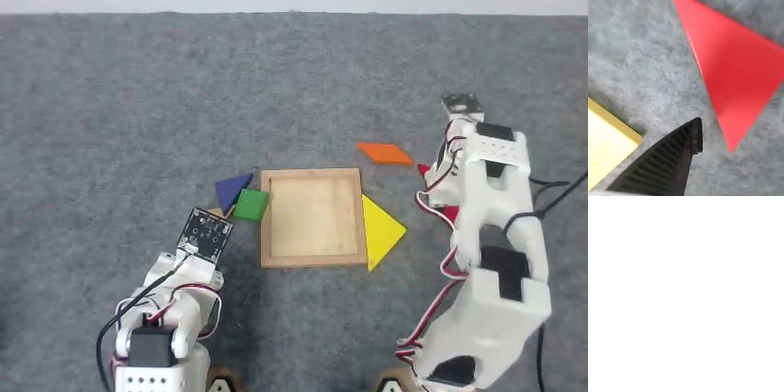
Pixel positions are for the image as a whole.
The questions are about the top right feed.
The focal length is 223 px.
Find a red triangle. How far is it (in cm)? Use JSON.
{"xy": [735, 66], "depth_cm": 11.6}
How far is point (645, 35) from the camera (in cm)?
11.8
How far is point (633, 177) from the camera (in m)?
0.082
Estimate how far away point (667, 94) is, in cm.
13.3
